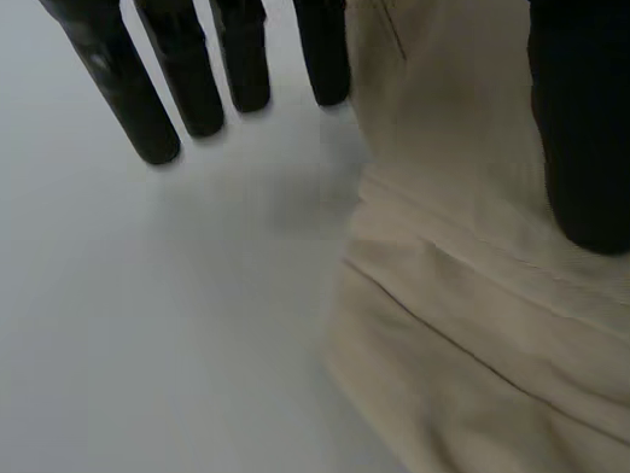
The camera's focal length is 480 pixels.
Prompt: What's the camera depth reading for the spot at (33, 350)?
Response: 288 millimeters

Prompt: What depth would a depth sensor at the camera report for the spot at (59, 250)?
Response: 308 millimeters

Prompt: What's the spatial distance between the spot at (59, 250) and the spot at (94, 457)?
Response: 129 millimeters

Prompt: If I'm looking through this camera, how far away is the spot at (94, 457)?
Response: 267 millimeters

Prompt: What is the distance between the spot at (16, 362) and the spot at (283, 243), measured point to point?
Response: 175 millimeters

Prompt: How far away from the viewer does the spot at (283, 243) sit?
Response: 297 millimeters

